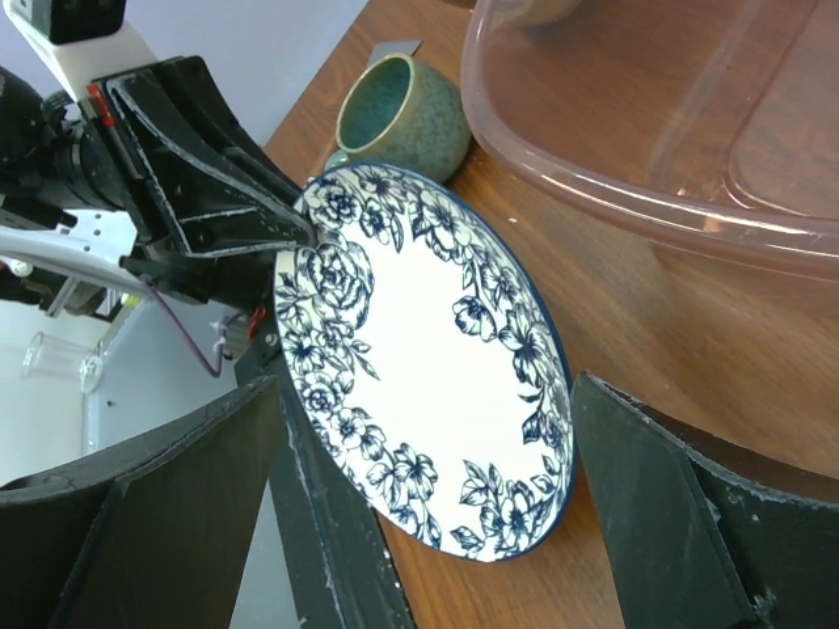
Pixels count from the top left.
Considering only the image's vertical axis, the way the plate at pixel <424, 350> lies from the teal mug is down.
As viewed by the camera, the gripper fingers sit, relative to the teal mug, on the right.
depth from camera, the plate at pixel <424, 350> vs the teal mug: closer
